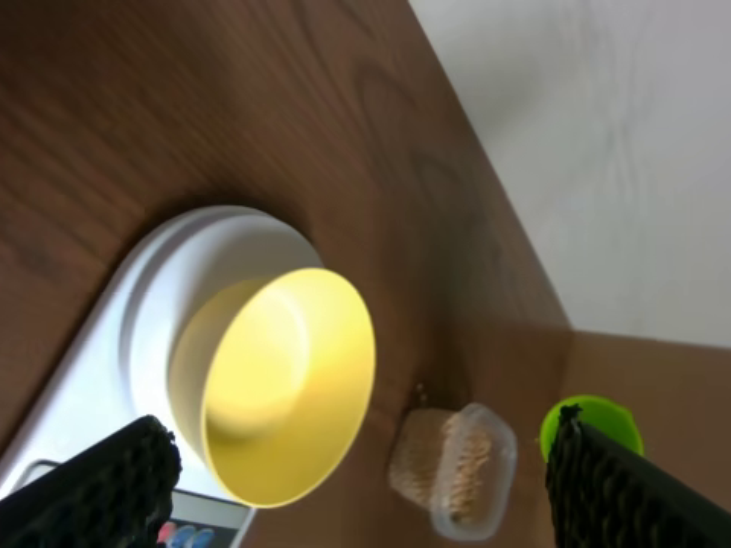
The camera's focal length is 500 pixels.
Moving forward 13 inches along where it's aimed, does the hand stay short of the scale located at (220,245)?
nope

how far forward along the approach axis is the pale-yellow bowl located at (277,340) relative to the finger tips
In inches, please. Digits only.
6.9

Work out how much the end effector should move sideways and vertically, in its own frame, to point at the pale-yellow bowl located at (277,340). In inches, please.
left 2.1 / down 3.6

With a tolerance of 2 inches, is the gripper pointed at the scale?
nope

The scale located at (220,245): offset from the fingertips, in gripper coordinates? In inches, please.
left 3.0 / down 1.1 / forward 6.5

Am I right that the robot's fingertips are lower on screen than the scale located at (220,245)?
yep

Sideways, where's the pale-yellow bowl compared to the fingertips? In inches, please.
left 2.1

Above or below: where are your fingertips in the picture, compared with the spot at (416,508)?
above

